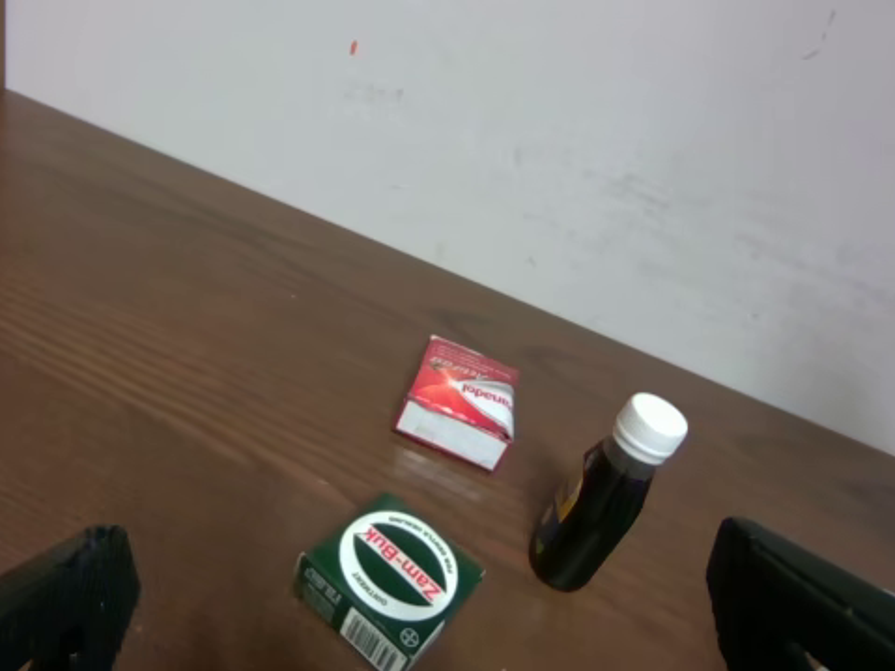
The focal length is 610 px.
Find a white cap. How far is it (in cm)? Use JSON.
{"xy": [651, 423], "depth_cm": 27.7}
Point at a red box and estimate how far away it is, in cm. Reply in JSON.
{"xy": [460, 404], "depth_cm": 37.2}
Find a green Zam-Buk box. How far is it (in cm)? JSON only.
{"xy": [389, 580], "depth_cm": 25.7}
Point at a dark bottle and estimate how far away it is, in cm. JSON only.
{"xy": [593, 513], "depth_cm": 29.7}
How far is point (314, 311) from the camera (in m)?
0.472
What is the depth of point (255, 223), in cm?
56.2
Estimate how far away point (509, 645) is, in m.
0.284
